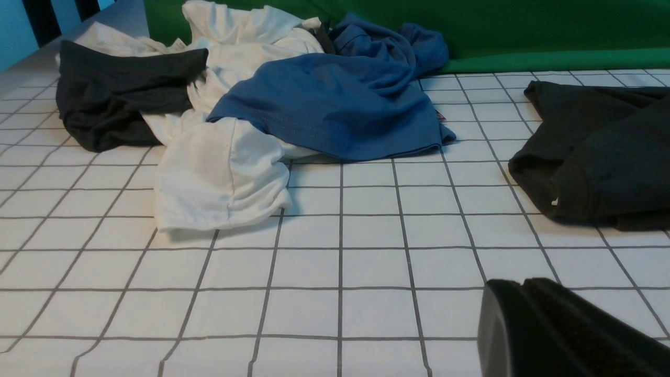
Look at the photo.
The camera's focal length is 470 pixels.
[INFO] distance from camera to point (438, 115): 53 centimeters
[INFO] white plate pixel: not in the image
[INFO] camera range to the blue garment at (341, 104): 44 centimeters
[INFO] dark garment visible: yes
